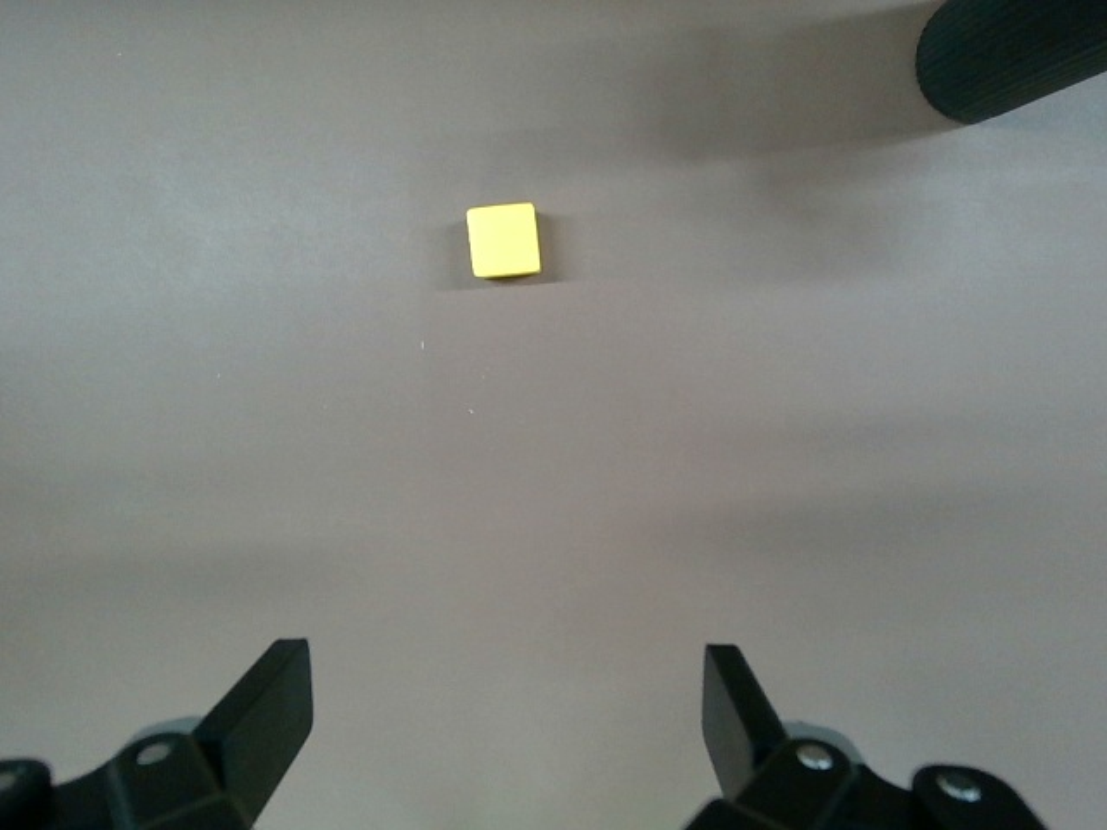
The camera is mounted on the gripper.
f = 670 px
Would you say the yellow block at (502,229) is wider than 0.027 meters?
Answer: Yep.
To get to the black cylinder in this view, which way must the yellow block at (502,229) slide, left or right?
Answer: Right.
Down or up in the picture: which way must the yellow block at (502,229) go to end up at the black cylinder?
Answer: Up.
